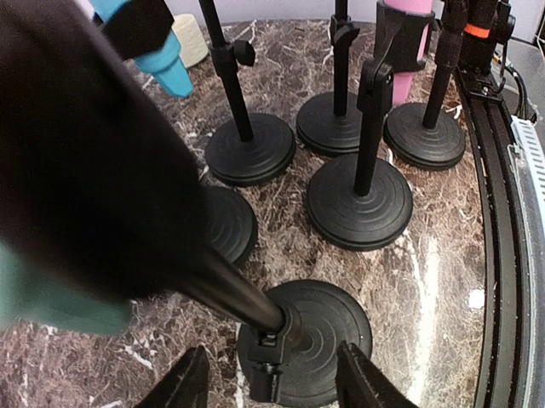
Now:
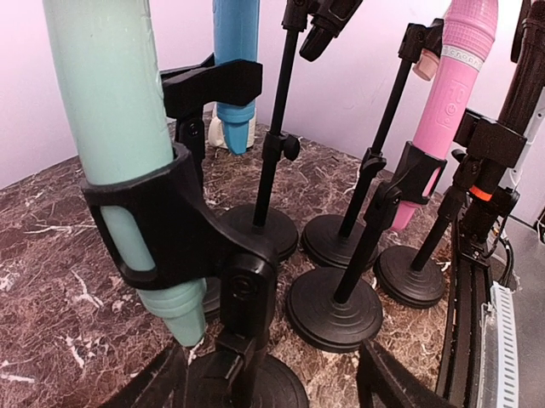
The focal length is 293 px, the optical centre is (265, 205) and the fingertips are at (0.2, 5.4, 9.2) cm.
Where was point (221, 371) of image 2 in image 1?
[264, 395]
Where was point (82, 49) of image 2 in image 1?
out of view
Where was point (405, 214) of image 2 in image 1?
[403, 86]
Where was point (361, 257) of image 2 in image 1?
[369, 141]
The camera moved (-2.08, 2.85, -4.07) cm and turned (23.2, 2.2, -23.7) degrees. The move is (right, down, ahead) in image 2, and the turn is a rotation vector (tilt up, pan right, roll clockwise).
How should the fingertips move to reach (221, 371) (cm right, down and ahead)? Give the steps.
Same point in image 1: (264, 395)
Lens distortion: large, but it mostly cancels out here
With the camera's turn undone = (264, 395) rotated by (-23.2, -2.2, 23.7) degrees = (103, 608)
Parallax in y = 608 − 371 = 237 px
Pixels from centre = 608 − 205 = 403 px
Depth = (focal length × move down − pixels from centre × move ahead) / parallax = (293 × 2.85 − 403 × (-4.07)) / 237 = (835.05 − (-1640.21)) / 237 = 2475.26 / 237 = 10.4 cm
Right of the camera ≈ -1.8 cm
Down from the camera ≈ 6.7 cm
Offset = (right, down, depth) − fingertips = (-1.8, 6.7, 10.4) − (0.2, 5.4, 9.2) = (-2.0, 1.3, 1.2) cm
Between the fingers? maybe
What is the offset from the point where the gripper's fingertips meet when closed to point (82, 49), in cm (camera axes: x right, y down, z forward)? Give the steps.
Same point in image 1: out of view, so can't triangulate
Depth by eye ≈ 6.1 cm
Right of the camera ≈ -5.0 cm
Down from the camera ≈ -4.2 cm
Offset = (right, down, depth) − fingertips = (-5.0, -4.2, 6.1) − (0.2, 5.4, 9.2) = (-5.2, -9.6, -3.1) cm
Between the fingers? no
